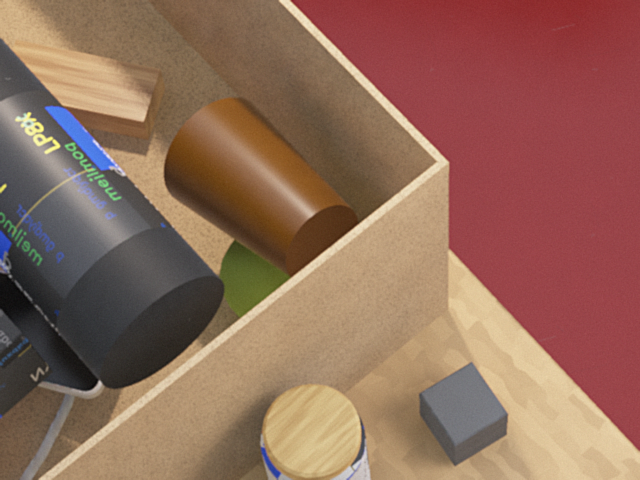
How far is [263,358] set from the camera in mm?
1242

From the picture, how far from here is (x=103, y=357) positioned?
118.0 cm

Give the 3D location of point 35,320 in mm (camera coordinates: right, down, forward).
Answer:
(-184, 52, 1401)

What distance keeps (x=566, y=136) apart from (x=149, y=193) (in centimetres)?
91.4

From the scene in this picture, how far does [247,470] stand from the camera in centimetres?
137.4

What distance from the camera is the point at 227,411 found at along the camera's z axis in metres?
1.27

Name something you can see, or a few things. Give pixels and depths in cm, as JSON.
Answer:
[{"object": "jar", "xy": [314, 437], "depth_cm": 125.9}]

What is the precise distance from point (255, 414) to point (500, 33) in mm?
1112

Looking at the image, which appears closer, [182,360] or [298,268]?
[298,268]

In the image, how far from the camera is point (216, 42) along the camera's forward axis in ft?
4.72

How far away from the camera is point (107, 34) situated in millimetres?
1509

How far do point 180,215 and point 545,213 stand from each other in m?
0.87

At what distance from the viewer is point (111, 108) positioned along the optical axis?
145.4 cm

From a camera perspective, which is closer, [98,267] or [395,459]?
[98,267]

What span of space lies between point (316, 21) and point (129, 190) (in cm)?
116.6

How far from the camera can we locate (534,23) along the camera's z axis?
234.4cm

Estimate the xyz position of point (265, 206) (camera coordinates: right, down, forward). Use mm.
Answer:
(-33, -20, 1301)

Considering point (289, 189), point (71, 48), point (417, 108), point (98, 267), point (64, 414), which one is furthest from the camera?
point (417, 108)
